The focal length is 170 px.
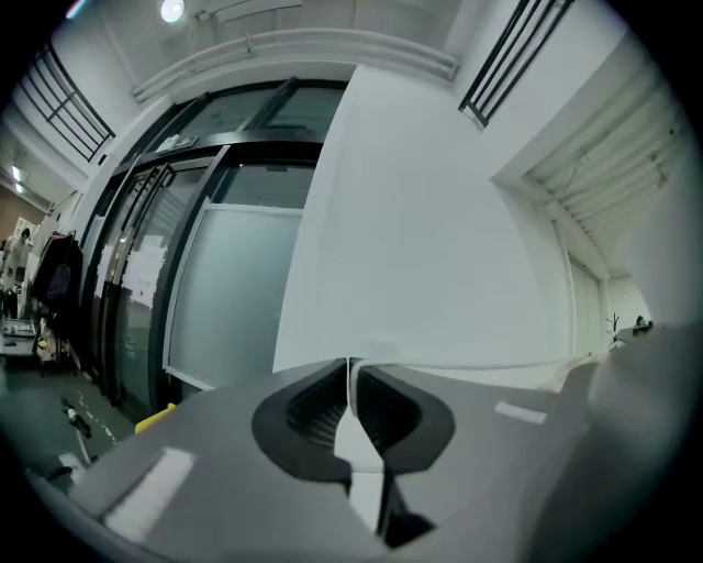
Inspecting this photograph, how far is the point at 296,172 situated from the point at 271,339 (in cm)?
128.2

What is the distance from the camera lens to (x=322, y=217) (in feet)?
2.17

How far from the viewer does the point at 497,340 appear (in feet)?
2.07

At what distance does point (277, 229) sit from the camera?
1003mm

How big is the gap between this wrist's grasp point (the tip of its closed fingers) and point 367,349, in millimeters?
507

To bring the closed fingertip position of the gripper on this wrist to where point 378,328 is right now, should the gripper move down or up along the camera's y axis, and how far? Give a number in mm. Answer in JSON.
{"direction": "down", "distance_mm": 132}

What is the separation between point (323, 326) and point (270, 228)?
2.564ft

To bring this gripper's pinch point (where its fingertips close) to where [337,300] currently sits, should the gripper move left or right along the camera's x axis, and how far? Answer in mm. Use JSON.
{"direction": "left", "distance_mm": 47}

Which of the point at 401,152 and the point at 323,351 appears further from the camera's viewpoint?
the point at 401,152

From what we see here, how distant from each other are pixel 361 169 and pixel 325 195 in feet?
0.85

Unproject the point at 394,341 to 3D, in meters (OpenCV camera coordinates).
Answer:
(0.174, 0.238, 0.585)

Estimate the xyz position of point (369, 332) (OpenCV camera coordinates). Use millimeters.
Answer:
(77, 200, 583)

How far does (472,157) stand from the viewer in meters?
0.94

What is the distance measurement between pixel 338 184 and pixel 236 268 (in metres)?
0.79

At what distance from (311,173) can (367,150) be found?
0.60 metres

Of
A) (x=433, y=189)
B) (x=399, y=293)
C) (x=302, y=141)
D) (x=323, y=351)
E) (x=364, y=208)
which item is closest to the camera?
(x=323, y=351)

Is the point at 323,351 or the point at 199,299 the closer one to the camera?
the point at 323,351

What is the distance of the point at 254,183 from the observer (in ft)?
3.87

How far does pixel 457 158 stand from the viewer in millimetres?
898

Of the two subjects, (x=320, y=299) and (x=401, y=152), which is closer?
(x=320, y=299)

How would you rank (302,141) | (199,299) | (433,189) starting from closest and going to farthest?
(433,189) < (199,299) < (302,141)

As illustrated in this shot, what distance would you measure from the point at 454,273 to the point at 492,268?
0.29 meters

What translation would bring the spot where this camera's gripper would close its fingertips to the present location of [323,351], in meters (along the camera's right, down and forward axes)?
(-0.096, 0.206, 0.442)

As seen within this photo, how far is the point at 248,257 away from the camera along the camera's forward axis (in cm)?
95.0

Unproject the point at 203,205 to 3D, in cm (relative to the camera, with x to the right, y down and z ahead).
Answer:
(-113.8, -57.5, 99.0)

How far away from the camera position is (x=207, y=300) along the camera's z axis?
871 millimetres

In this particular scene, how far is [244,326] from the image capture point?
2.809 ft
